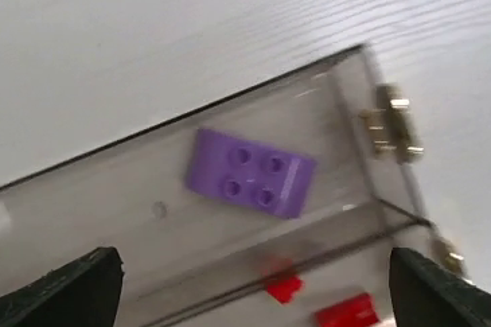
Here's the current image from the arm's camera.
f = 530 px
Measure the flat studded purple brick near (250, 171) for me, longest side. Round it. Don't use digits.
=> six centimetres
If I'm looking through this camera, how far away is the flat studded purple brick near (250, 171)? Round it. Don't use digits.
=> twenty-five centimetres
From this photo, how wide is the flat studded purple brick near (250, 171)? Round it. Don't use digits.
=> three centimetres
